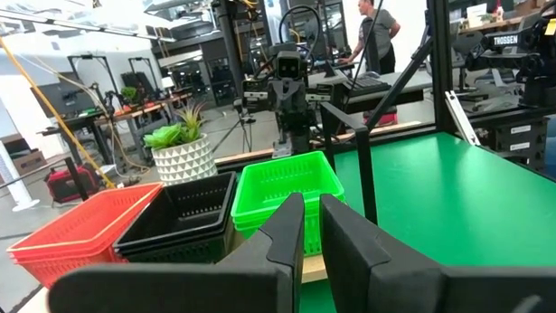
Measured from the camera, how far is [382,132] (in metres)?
0.799

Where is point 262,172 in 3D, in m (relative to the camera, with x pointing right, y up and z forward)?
(-0.022, -0.023, 0.429)

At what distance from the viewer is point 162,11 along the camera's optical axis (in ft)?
13.333

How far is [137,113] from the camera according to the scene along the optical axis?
12.101 feet

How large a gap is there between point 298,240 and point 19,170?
181.81 inches

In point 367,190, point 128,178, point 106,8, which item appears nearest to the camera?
point 367,190

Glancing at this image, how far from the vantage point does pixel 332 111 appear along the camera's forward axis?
35.4 centimetres

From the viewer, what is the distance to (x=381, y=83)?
1.097 metres

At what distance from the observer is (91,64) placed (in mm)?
3861

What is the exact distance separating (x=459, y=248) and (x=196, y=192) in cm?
35.7

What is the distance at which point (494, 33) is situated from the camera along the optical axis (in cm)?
85.3

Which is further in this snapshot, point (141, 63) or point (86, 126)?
point (141, 63)

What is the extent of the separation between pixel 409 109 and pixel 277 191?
0.737 meters

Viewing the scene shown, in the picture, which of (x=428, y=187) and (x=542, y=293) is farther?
(x=428, y=187)

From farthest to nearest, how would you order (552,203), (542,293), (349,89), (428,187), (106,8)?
(106,8) > (349,89) > (428,187) > (552,203) > (542,293)

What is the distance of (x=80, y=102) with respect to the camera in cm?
369.1

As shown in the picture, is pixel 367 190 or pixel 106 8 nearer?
pixel 367 190

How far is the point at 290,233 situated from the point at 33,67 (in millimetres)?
4800

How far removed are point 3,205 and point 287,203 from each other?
4712 mm

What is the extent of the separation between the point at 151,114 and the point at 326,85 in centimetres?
383.0

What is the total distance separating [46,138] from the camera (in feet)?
12.167

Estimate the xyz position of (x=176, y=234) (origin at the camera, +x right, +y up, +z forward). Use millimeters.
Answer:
(-102, -79, 295)

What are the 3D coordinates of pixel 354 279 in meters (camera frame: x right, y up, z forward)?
(0.018, -0.028, 0.066)
